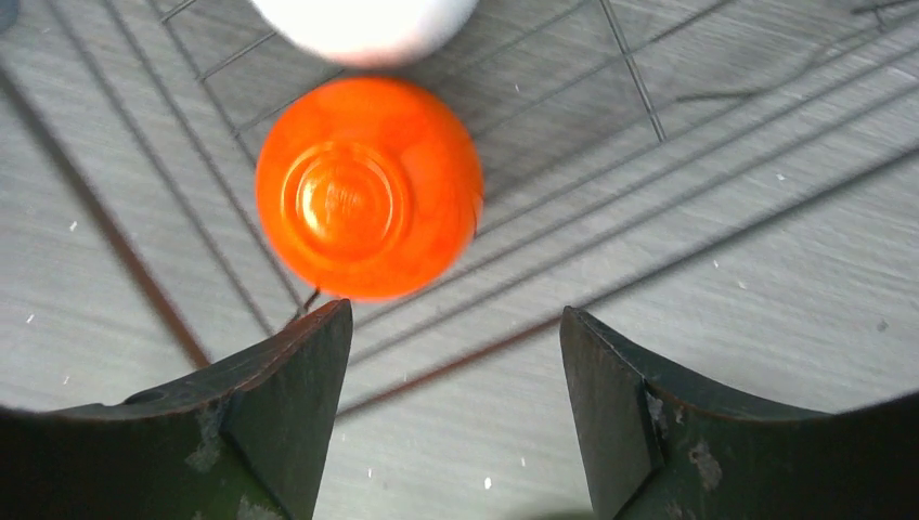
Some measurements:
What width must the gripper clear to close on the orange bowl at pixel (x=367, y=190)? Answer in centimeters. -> The real width of the orange bowl at pixel (x=367, y=190) is roughly 9.5 cm.
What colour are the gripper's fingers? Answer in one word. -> Black
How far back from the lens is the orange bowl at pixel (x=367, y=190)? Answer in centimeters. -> The distance between the lens and the orange bowl at pixel (x=367, y=190) is 18.0 cm.
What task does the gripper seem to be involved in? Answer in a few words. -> Handling dishes at a drying rack
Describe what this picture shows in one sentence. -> Two dark gripper fingers point towards an upside-down orange bowl on a wire rack, with a rounded white object beside it and a grey speckled surface below.
